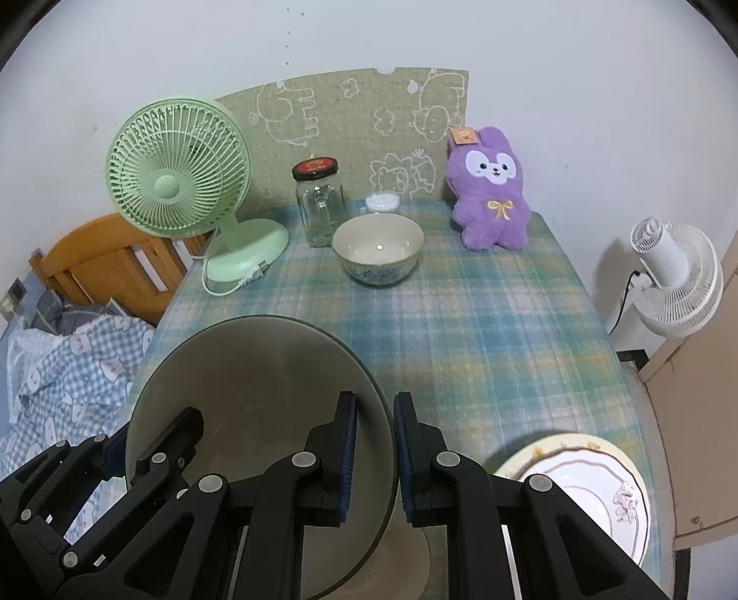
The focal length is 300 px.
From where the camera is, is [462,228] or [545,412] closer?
[545,412]

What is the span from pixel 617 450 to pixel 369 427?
27.2 cm

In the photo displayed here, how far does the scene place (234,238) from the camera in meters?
0.491

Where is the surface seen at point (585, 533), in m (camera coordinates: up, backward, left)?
(-0.050, -0.038, -0.048)

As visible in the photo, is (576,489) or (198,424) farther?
(576,489)

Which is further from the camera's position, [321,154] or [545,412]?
[321,154]

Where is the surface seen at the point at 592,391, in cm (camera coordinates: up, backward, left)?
(-10.5, -27.9, -27.1)

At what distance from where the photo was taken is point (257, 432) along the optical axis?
148mm

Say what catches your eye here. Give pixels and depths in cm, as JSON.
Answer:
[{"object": "bench", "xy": [473, 341], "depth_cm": 34.9}]

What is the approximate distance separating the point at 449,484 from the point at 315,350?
0.080m

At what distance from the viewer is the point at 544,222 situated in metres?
0.525

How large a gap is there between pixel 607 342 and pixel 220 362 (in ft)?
1.476

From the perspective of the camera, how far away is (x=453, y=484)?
0.064 metres

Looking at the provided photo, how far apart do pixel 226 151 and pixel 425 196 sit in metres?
0.392

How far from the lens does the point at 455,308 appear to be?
15.30 inches

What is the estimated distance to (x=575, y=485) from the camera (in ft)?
0.614

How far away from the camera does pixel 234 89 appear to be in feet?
1.331

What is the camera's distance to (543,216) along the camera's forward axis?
22.58 inches
